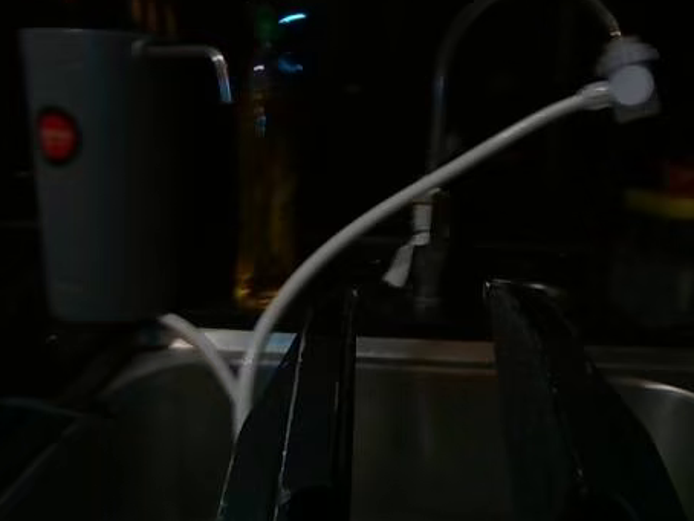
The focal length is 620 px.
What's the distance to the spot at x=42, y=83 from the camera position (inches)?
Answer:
19.0in.
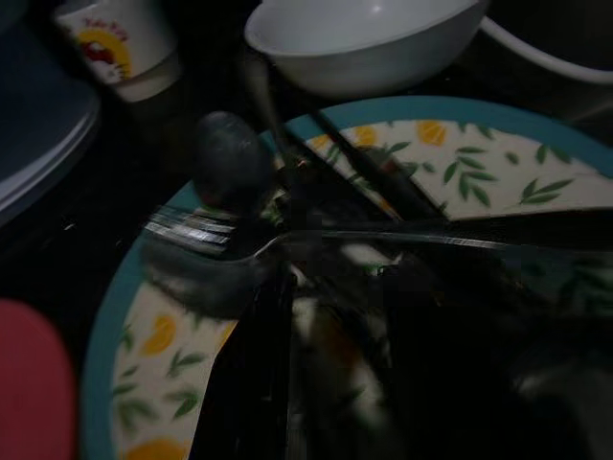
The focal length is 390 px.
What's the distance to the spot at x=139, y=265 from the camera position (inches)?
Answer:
7.3in.
